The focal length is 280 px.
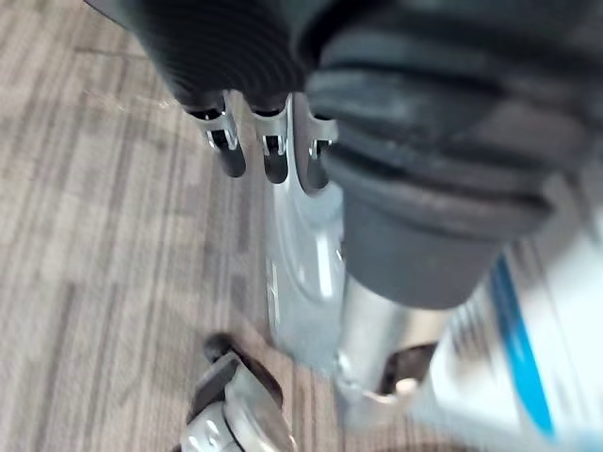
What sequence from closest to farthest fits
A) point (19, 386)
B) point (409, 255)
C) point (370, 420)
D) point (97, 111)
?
point (409, 255), point (370, 420), point (19, 386), point (97, 111)

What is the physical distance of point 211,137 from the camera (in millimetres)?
151

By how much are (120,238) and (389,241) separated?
0.65 metres

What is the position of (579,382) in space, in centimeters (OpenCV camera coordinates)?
(10.8, 5.9, 11.1)

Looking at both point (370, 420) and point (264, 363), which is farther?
point (264, 363)

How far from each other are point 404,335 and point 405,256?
3.3 centimetres

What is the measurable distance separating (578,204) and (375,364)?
89 millimetres

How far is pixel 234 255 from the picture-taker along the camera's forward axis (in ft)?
2.02

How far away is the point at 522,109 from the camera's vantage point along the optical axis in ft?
0.17

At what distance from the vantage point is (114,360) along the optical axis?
20.25 inches

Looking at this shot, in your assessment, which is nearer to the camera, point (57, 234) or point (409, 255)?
point (409, 255)

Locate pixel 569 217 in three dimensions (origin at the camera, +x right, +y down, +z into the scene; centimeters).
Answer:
(9.4, -0.6, 10.1)

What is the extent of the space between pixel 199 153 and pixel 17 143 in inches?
14.07

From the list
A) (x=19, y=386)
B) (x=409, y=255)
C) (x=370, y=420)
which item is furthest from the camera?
(x=19, y=386)

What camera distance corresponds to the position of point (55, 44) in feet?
2.19

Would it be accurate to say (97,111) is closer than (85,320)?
No

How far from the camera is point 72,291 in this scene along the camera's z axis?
0.53m

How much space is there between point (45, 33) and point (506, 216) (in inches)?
40.59

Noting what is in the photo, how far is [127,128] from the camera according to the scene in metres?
0.65

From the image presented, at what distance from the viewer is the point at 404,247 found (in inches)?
2.65

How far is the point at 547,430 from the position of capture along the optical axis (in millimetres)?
122

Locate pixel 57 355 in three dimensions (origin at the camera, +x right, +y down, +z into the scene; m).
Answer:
(-0.439, 0.212, 0.499)

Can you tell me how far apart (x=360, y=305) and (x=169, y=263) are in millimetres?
580
